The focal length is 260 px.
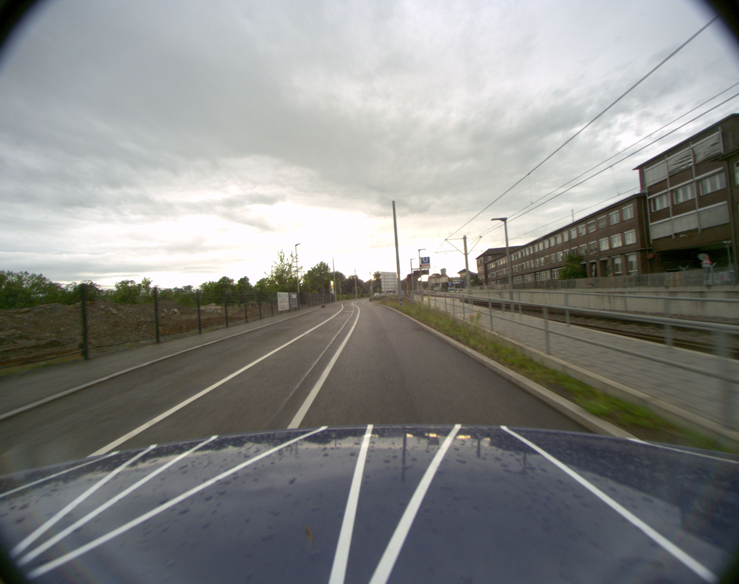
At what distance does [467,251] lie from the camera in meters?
27.7

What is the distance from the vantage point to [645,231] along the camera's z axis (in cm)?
3785

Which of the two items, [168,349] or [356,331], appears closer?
[168,349]

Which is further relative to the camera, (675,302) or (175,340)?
(675,302)

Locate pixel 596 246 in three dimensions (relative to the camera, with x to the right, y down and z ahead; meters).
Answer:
(41.14, -8.79, 47.37)

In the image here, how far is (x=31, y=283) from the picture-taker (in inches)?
2597

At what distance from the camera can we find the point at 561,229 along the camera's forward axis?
5665 centimetres

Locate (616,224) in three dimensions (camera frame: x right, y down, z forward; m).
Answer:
(39.97, -11.37, 42.26)

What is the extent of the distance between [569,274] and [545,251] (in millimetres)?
14261

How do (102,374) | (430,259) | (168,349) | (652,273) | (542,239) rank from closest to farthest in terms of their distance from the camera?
(102,374) → (168,349) → (430,259) → (652,273) → (542,239)

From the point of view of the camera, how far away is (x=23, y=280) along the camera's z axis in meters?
65.0

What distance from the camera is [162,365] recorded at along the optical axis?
6.81 meters

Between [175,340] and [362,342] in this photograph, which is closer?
[362,342]

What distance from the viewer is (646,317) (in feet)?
41.7

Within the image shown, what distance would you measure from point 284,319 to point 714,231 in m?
47.9

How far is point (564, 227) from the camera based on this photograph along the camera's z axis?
181ft

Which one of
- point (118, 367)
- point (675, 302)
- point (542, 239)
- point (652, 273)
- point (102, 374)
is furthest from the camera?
point (542, 239)

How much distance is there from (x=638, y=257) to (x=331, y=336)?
1979 inches

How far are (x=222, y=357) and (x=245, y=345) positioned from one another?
68.7 inches

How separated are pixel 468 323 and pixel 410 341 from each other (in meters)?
2.24

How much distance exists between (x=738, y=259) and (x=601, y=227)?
66.1 feet

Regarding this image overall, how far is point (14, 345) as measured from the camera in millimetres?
14097

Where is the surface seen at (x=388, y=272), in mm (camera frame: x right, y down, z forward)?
(2679, -3551, 40672)
